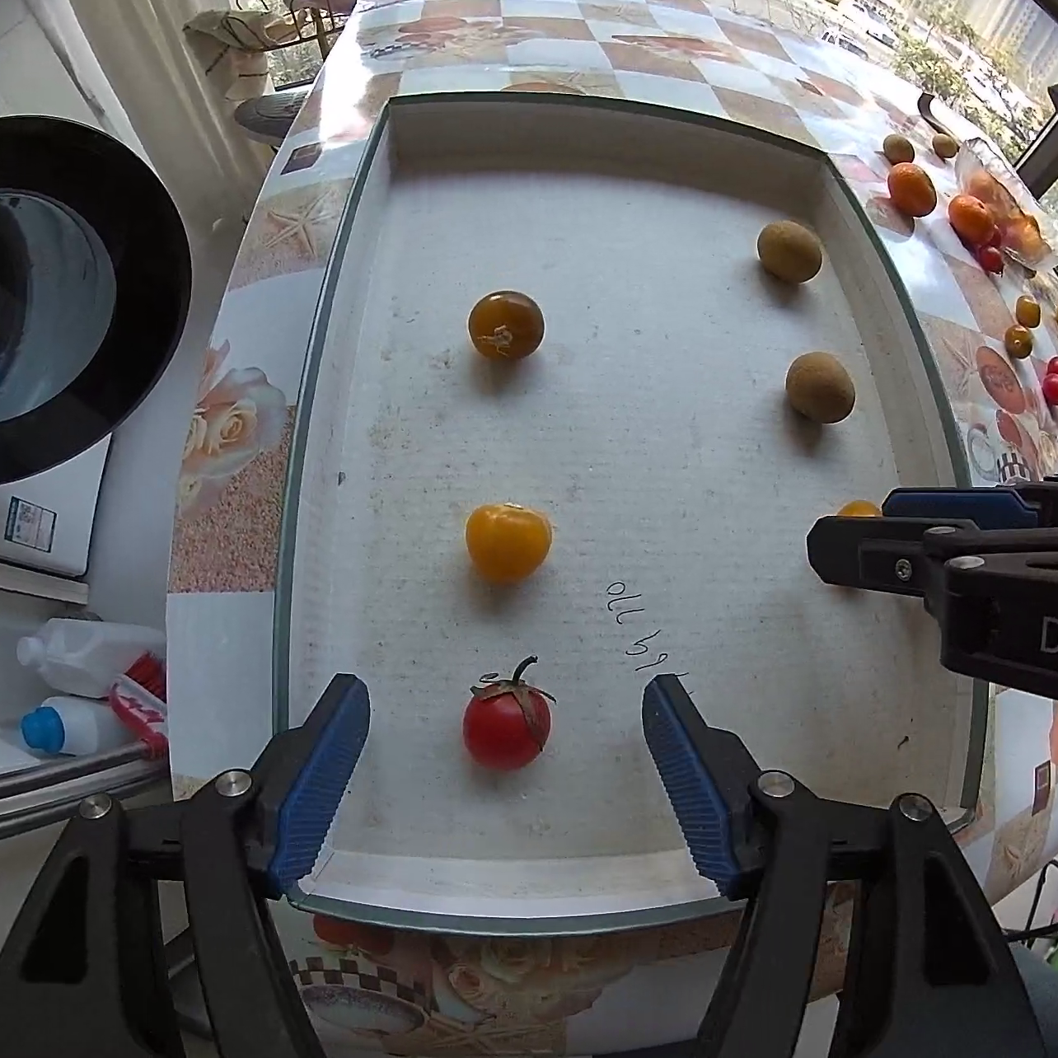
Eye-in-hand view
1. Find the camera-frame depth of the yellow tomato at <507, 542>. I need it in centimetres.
~12.7 centimetres
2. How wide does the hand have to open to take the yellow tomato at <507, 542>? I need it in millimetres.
~22 millimetres
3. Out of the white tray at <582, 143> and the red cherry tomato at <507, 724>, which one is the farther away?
the white tray
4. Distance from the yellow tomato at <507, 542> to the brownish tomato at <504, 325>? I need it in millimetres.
~65 millimetres
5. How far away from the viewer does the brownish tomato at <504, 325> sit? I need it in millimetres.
~139 millimetres
